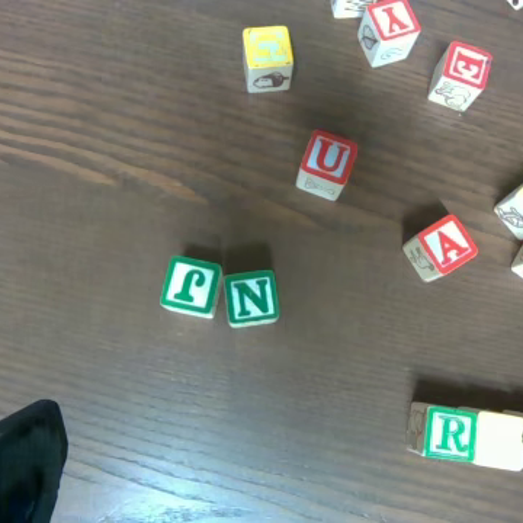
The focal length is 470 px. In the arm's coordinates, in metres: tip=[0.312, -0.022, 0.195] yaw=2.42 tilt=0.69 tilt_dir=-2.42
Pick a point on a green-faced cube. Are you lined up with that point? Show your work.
Green-faced cube: pixel (192, 278)
Going straight down, the gripper lands at: (251, 391)
Error right in the picture: about -0.036 m
Error up in the picture: about 0.064 m
Picture right, in the arm's axes = (cos(yaw), sin(yaw)) = (cos(2.42), sin(2.42)) = (-0.751, 0.661)
Picture up, in the arm's axes = (-sin(yaw), cos(yaw)) = (-0.661, -0.751)
Move = error right * picture right + error up * picture up = -0.036 * (-0.751, 0.661) + 0.064 * (-0.661, -0.751) = (-0.015, -0.072) m
Goal = tip + move = (0.312, -0.022) + (-0.015, -0.072) = (0.297, -0.094) m
Length of the move = sqrt((-0.015)^2 + (-0.072)^2) = 0.074 m
Lined up (within 0.02 m)? 0.074 >= 0.02, so no
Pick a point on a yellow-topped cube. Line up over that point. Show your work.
Yellow-topped cube: pixel (266, 50)
Going straight down, the gripper lands at: (251, 391)
Error right in the picture: about 0.002 m
Error up in the picture: about 0.215 m
Picture right, in the arm's axes = (cos(yaw), sin(yaw)) = (cos(2.42), sin(2.42)) = (-0.751, 0.661)
Picture up, in the arm's axes = (-sin(yaw), cos(yaw)) = (-0.661, -0.751)
Move = error right * picture right + error up * picture up = 0.002 * (-0.751, 0.661) + 0.215 * (-0.661, -0.751) = (-0.144, -0.160) m
Goal = tip + move = (0.312, -0.022) + (-0.144, -0.160) = (0.168, -0.182) m
Length of the move = sqrt((-0.144)^2 + (-0.160)^2) = 0.215 m
Already lined up (within 0.02 m)? 0.215 >= 0.02, so no
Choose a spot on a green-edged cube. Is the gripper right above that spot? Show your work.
Green-edged cube: pixel (440, 427)
Going straight down, the gripper lands at: (251, 391)
Error right in the picture: about 0.107 m
Error up in the picture: about -0.019 m
Picture right, in the arm's axes = (cos(yaw), sin(yaw)) = (cos(2.42), sin(2.42)) = (-0.751, 0.661)
Picture up, in the arm's axes = (-sin(yaw), cos(yaw)) = (-0.661, -0.751)
Move = error right * picture right + error up * picture up = 0.107 * (-0.751, 0.661) + (-0.019) * (-0.661, -0.751) = (-0.068, 0.085) m
Goal = tip + move = (0.312, -0.022) + (-0.068, 0.085) = (0.244, 0.063) m
Length of the move = sqrt((-0.068)^2 + 0.085^2) = 0.109 m
Lined up (within 0.02 m)? 0.109 >= 0.02, so no
